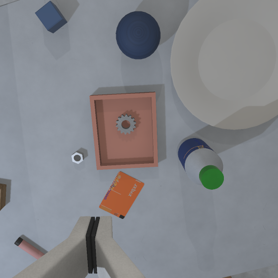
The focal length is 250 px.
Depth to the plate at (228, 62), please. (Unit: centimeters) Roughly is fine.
Depth: 41 centimeters.

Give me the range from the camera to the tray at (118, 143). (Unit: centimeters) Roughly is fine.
Estimated at 44 centimeters.

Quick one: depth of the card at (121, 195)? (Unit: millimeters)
473 millimeters from the camera.

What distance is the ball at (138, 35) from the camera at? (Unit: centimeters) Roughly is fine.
Close to 34 centimeters.

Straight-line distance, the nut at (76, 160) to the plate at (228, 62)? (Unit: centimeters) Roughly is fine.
approx 31 centimeters

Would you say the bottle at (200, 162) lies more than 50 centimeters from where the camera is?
no

